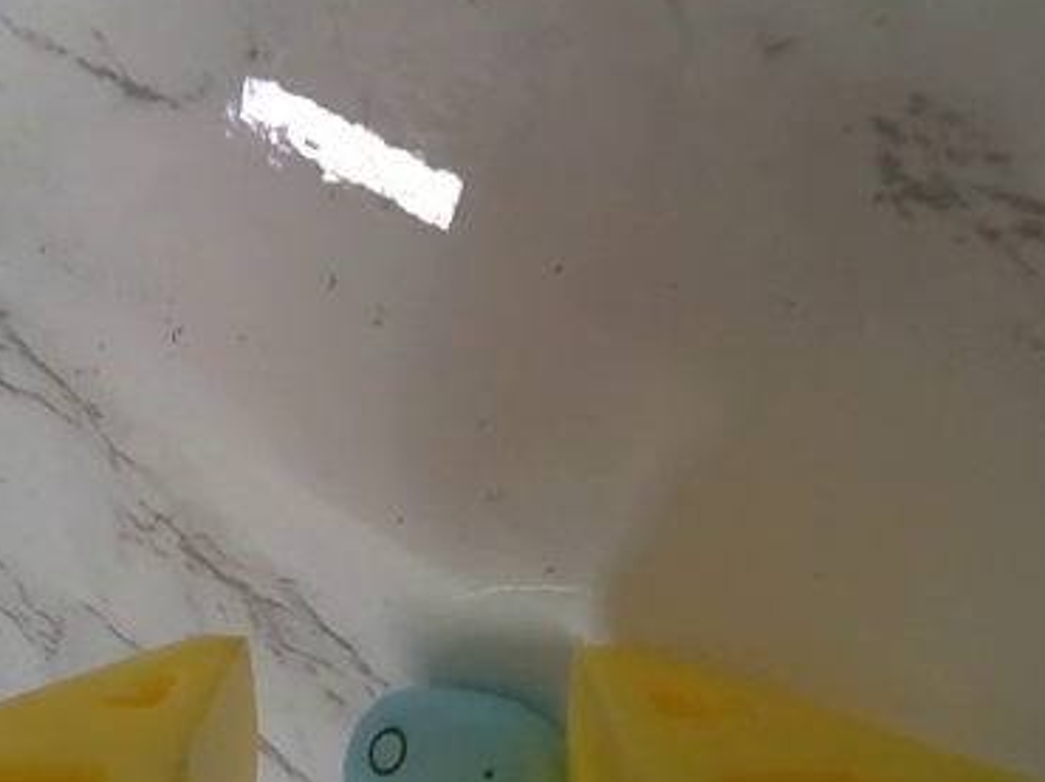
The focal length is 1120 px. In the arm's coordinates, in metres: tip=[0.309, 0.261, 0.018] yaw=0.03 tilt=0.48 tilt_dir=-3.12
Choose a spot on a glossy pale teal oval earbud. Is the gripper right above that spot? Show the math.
Glossy pale teal oval earbud: at (453, 772)
Going straight down, the gripper lands at: (462, 613)
Gap right in the image ≈ 0.005 m
Gap up in the image ≈ -0.007 m
Image right, in the arm's axes = (cos(yaw), sin(yaw)) = (cos(0.03), sin(0.03)) = (1.000, 0.030)
Image up, in the arm's axes = (-sin(yaw), cos(yaw)) = (-0.030, 1.000)
Move = gap right × image right + gap up × image up = 0.005 × (1.000, 0.030) + (-0.007) × (-0.030, 1.000) = (0.005, -0.007) m
Goal = tip + move = (0.309, 0.261) + (0.005, -0.007) = (0.314, 0.254) m
Length of the move = √(0.005² + (-0.007)²) = 0.009 m
Lined up (within 0.02 m)? 0.009 < 0.02, so yes
